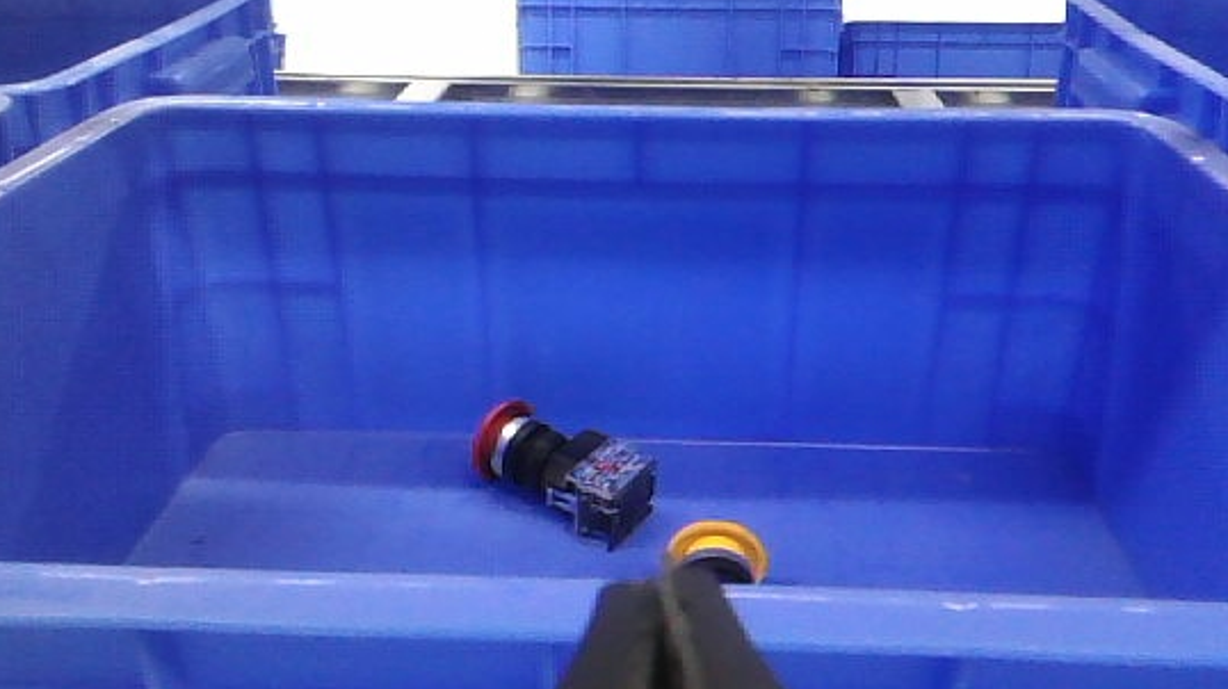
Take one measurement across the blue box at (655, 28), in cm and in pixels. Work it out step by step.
Real size ≈ 41.7 cm
Opposite edges: (518, 27), (838, 31)
Size in pixels = sqrt((838 - 518)^2 + (31 - 27)^2) = 320 px
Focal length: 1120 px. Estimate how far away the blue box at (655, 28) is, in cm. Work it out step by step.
Distance from the camera = focal length * real size / size in pixels = 1120 * 41.7 / 320 = 145.9 cm
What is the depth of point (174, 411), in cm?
49.3
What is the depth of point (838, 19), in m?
1.454
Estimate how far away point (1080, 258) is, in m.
0.480
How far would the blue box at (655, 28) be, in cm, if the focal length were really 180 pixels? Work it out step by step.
Distance from the camera = focal length * real size / size in pixels = 180 * 41.7 / 320 = 23.5 cm
